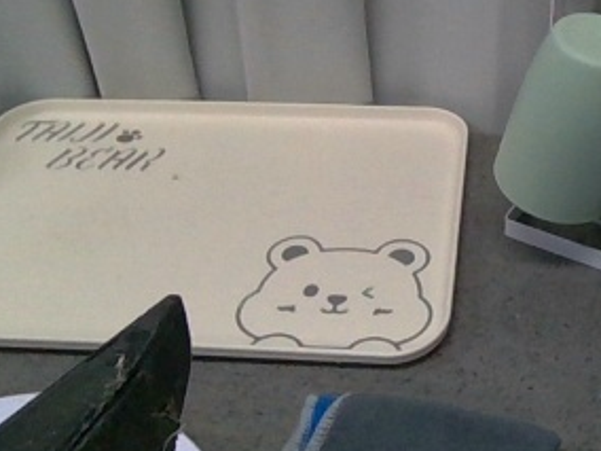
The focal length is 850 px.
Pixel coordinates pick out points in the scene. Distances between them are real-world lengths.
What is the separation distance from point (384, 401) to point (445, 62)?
31.4 centimetres

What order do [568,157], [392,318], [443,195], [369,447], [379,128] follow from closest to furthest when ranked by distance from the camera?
[369,447], [568,157], [392,318], [443,195], [379,128]

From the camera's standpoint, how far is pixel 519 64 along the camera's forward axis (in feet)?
2.021

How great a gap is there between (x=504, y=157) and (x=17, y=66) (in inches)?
17.59

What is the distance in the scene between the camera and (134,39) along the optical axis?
692mm

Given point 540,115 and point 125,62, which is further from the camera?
point 125,62

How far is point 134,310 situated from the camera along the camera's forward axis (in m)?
0.544

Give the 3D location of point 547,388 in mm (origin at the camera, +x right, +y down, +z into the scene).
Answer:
(133, 88, 452)

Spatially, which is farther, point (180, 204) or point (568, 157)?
point (180, 204)

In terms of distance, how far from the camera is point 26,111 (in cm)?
75.6

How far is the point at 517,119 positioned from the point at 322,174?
0.195m

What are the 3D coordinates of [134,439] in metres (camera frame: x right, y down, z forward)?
(-0.016, 0.021, 0.092)

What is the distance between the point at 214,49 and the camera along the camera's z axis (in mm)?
705

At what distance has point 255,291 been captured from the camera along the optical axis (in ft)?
1.780

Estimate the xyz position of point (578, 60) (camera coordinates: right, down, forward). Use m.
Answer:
(0.146, -0.086, 0.422)

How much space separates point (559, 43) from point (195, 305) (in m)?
0.269

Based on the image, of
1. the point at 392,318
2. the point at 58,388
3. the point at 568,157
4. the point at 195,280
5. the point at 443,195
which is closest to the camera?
the point at 58,388

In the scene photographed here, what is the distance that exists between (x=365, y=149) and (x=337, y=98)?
6.6 cm

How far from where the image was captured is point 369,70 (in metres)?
0.683

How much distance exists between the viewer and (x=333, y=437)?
1.382 ft

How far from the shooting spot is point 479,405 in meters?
0.450

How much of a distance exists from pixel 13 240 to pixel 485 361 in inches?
13.26

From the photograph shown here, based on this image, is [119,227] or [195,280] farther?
[119,227]
